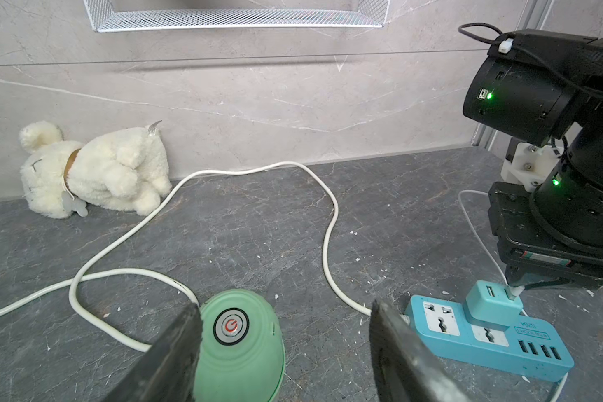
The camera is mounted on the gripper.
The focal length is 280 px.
Determine whether the teal power block near x=524, y=350 is within 26 cm of the end-effector fingertips.
no
